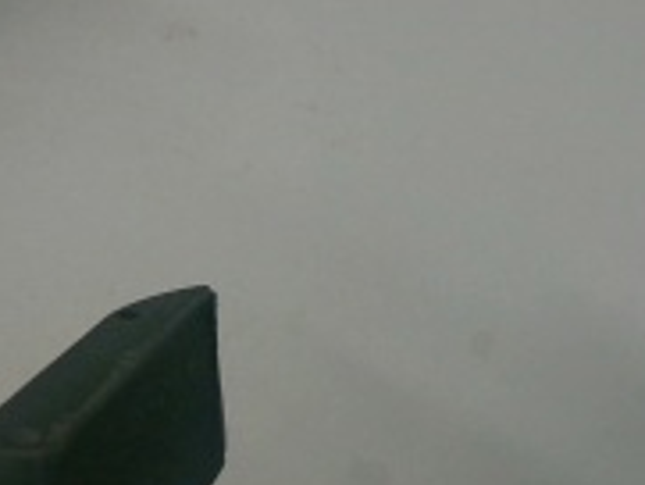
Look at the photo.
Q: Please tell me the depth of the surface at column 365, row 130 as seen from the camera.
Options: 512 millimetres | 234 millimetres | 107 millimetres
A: 234 millimetres
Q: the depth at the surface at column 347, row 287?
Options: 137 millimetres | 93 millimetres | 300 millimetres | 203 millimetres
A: 203 millimetres
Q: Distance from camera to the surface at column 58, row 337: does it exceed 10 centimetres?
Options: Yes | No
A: Yes
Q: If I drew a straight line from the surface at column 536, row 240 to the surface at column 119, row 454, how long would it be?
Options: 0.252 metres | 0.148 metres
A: 0.148 metres
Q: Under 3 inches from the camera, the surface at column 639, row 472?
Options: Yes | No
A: No
